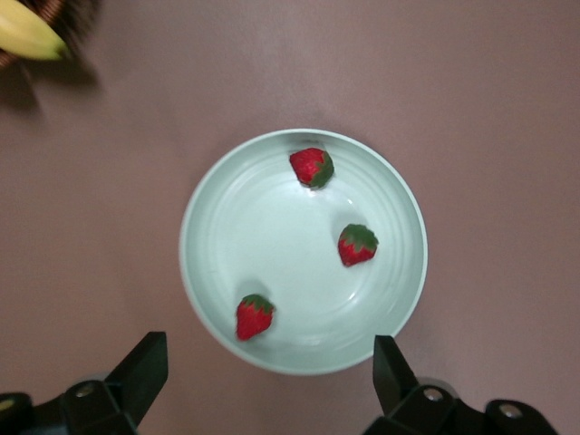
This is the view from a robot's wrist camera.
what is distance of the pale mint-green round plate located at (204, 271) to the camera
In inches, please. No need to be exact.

About 12 inches.

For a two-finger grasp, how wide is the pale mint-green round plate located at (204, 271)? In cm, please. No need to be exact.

Close to 20 centimeters.

